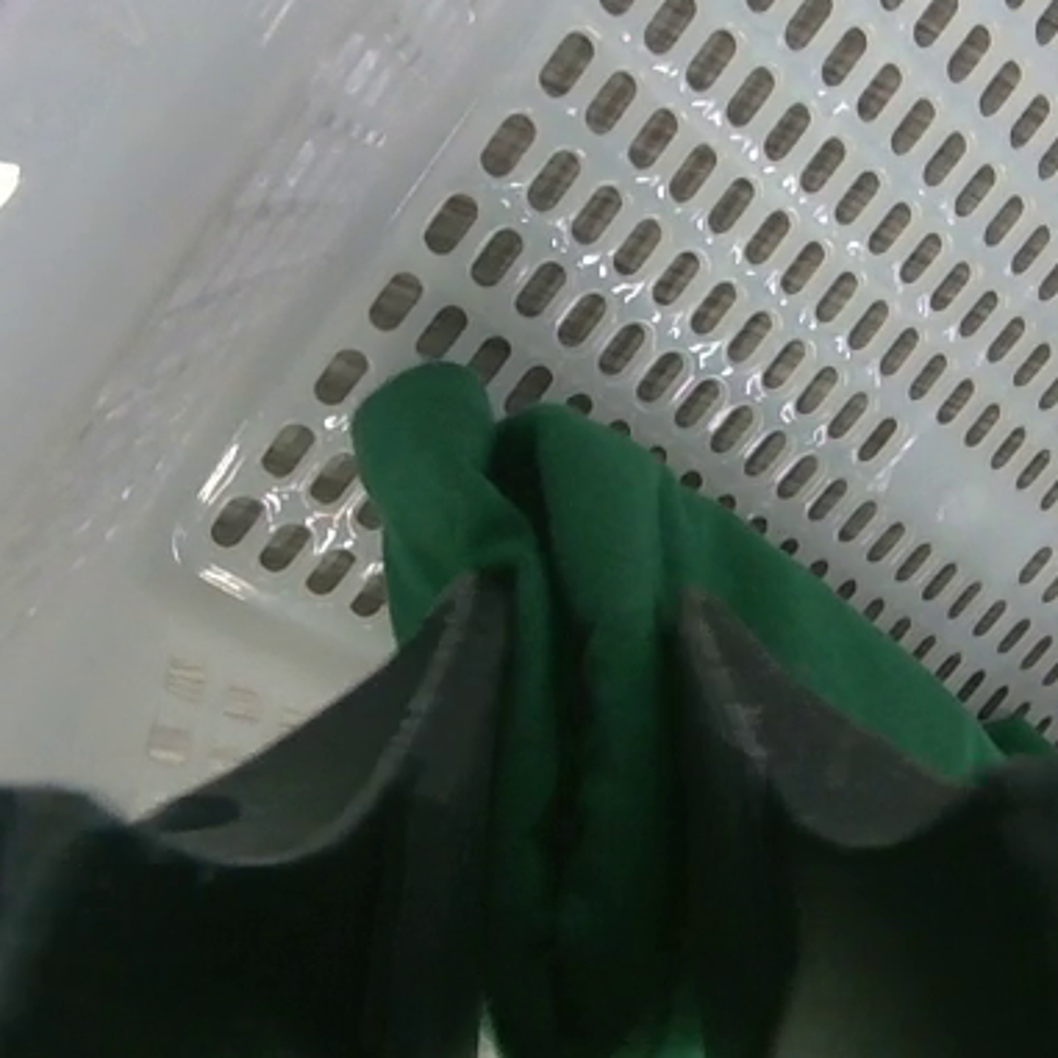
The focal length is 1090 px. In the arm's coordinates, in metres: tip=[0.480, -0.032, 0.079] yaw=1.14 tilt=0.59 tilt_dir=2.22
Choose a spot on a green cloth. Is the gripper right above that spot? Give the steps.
Green cloth: at (540, 498)
Spot straight below the gripper: (588, 603)
Error right in the picture ≈ -0.005 m
Error up in the picture ≈ 0.012 m
Picture right, in the arm's axes = (cos(yaw), sin(yaw)) = (cos(1.14), sin(1.14)) = (0.418, 0.909)
Picture up, in the arm's axes = (-sin(yaw), cos(yaw)) = (-0.909, 0.418)
Move = error right * picture right + error up * picture up = -0.005 * (0.418, 0.909) + 0.012 * (-0.909, 0.418) = (-0.013, 0.000) m
Goal = tip + move = (0.480, -0.032) + (-0.013, 0.000) = (0.467, -0.032) m
Length of the move = sqrt((-0.013)^2 + 0.000^2) = 0.013 m
Lined up (within 0.02 m)? 0.013 < 0.02, so yes
